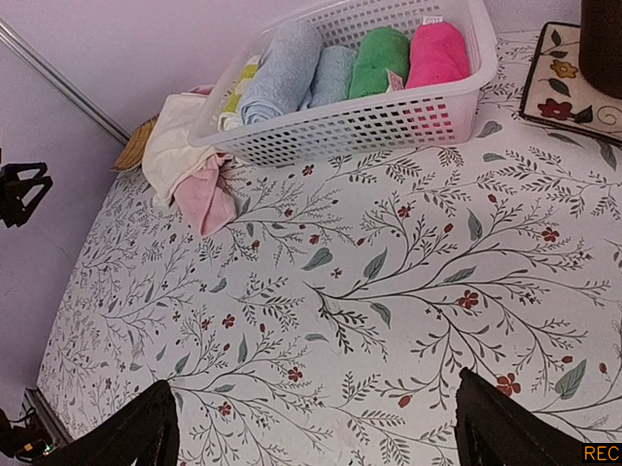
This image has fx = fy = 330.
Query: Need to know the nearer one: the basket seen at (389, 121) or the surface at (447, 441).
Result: surface at (447, 441)
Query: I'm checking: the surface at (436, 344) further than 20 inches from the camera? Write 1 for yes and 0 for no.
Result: 0
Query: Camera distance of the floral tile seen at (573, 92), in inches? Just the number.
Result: 10.2
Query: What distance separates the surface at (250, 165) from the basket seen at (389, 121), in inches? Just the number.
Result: 9.4
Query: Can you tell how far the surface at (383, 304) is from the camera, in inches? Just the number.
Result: 10.8
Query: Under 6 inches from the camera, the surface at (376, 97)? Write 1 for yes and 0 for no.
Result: 0
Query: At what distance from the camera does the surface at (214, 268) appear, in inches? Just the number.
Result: 15.6
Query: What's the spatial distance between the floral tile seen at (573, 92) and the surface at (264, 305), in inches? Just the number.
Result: 16.0
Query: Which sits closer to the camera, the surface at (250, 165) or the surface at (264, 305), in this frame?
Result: surface at (264, 305)
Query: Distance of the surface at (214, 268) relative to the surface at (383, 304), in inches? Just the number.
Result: 8.7
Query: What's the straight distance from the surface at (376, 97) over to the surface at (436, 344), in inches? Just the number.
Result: 7.8
